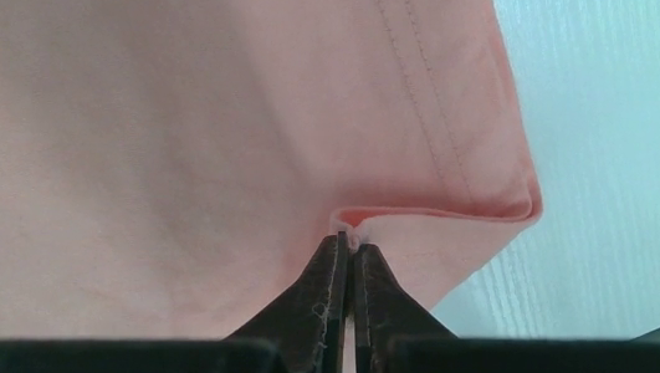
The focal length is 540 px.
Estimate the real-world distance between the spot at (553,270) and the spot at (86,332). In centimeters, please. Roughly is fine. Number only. 17
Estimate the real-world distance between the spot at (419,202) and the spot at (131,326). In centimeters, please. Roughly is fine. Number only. 10
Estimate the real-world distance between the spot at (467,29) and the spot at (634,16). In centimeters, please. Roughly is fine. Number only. 5
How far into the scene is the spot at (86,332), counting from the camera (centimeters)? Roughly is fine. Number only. 18
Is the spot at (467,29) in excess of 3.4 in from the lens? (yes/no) yes
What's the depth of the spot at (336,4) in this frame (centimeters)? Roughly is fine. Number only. 14
